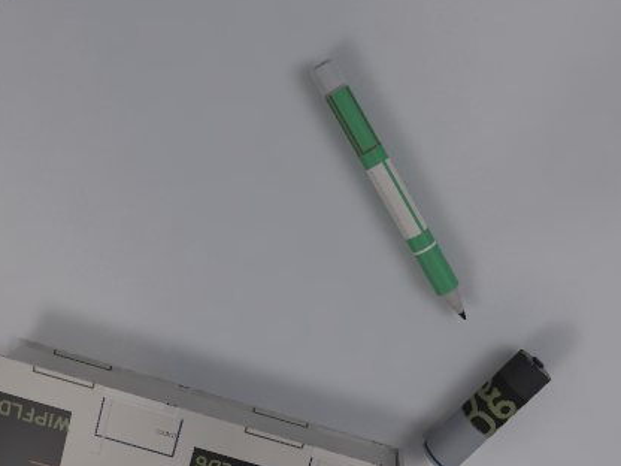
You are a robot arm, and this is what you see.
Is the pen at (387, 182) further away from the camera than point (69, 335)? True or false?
false

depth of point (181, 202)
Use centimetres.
about 22.0 cm

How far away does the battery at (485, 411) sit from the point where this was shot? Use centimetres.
about 21.0 cm

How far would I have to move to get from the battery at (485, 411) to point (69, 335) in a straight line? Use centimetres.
about 14.8 cm

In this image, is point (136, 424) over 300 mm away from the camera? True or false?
false

